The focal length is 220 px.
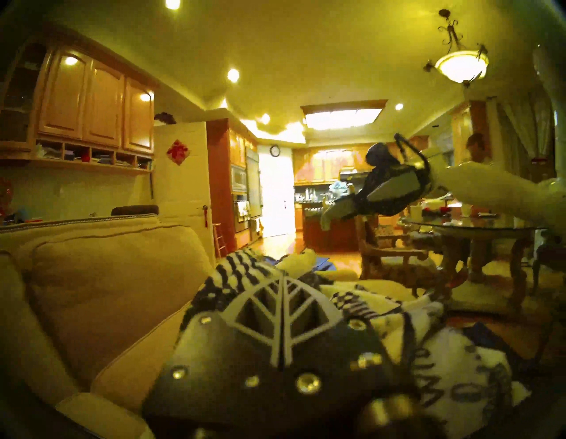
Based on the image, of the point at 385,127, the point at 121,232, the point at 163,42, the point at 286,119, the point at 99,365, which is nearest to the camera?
the point at 99,365

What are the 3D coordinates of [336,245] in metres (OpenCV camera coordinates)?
(1.018, 0.489, 4.026)

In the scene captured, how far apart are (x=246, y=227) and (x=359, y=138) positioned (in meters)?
3.723

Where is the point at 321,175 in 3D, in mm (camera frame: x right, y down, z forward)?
(1059, -1198, 5792)

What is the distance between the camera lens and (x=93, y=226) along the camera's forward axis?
2.096 ft

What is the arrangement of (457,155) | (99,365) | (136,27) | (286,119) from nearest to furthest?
(99,365)
(136,27)
(457,155)
(286,119)

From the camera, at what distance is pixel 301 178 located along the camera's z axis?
585.0 cm

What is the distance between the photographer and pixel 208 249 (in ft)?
9.032

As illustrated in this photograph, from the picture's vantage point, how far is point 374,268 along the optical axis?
1503 millimetres

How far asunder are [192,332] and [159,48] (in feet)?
9.939

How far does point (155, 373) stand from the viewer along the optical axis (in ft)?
1.048

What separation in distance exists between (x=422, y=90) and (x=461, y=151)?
1290mm

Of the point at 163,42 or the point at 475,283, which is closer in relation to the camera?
the point at 475,283

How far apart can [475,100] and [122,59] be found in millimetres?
4759

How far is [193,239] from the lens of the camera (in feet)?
2.671

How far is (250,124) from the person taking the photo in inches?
169.38

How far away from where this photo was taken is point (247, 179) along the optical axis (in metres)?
4.426

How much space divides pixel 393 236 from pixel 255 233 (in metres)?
3.247

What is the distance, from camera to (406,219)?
5.418 feet

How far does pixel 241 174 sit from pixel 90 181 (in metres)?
2.610

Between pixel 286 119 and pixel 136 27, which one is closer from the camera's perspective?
pixel 136 27

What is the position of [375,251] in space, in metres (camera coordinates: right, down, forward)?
(0.646, 0.216, 1.466)

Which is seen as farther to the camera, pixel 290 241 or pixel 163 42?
pixel 290 241
